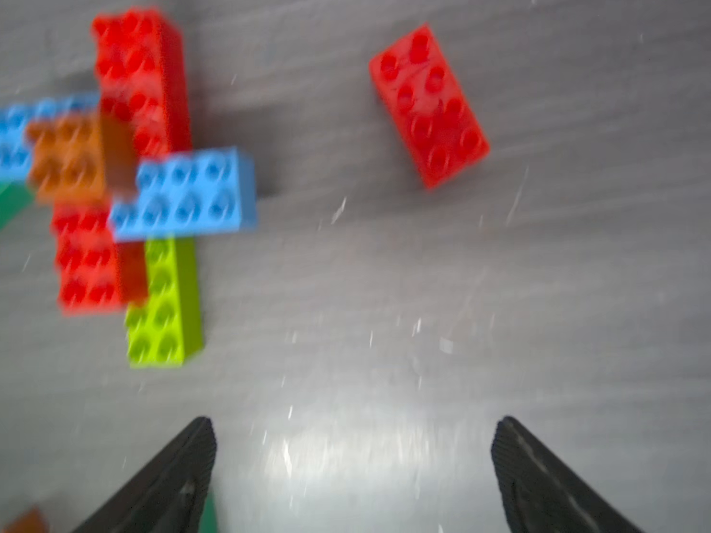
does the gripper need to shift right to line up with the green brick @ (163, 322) No
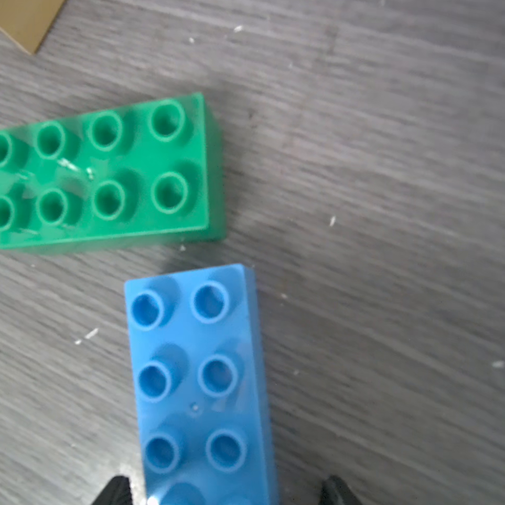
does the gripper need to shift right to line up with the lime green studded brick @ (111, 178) No
